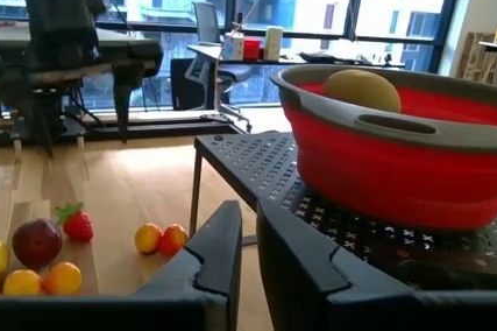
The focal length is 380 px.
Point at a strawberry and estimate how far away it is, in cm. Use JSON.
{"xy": [75, 222], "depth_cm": 42.6}
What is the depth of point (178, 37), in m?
3.464
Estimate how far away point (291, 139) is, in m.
0.391
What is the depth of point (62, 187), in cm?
55.1
